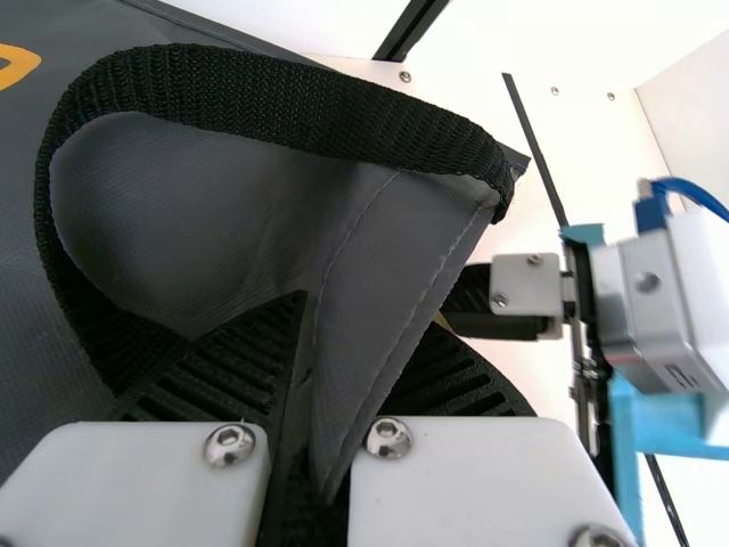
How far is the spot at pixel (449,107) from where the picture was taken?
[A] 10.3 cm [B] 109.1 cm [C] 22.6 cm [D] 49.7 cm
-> D
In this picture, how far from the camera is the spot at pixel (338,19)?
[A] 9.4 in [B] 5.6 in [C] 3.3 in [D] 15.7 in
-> D
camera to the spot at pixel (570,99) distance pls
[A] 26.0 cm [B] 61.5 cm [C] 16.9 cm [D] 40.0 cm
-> B
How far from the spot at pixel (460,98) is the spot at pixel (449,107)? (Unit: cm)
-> 2.4 cm.
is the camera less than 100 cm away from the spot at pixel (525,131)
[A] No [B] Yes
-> B
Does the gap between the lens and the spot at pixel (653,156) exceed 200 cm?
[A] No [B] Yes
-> A
